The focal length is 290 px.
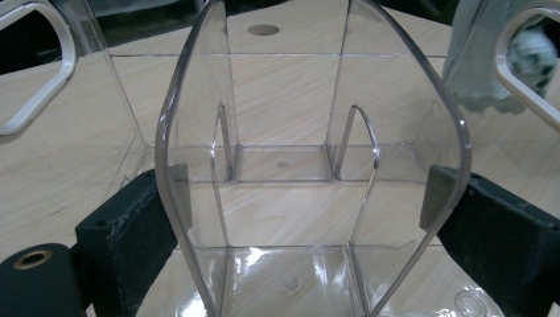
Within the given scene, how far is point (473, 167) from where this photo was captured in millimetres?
241

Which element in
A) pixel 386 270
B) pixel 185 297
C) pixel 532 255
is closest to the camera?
pixel 532 255

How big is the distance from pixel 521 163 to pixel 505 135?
0.04 meters

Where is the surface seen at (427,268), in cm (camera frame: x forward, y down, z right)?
(17.7, 6.9, 9.1)

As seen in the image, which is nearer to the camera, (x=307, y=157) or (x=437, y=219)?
(x=437, y=219)

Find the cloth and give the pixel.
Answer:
(476, 65)

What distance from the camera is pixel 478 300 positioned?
164mm

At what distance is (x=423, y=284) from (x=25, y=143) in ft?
1.11

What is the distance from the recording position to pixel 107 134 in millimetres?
267

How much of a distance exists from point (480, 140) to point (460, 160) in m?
0.24

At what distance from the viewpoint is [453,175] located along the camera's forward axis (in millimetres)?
70

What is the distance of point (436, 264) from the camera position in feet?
0.59

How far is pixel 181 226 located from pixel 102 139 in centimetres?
23.2

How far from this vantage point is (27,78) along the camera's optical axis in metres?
0.34

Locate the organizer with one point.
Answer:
(311, 132)

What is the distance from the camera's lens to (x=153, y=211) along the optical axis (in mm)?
74

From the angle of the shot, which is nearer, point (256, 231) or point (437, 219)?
point (437, 219)

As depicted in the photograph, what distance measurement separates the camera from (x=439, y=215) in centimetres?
7.5

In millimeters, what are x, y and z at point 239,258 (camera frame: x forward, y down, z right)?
(181, 63, -26)
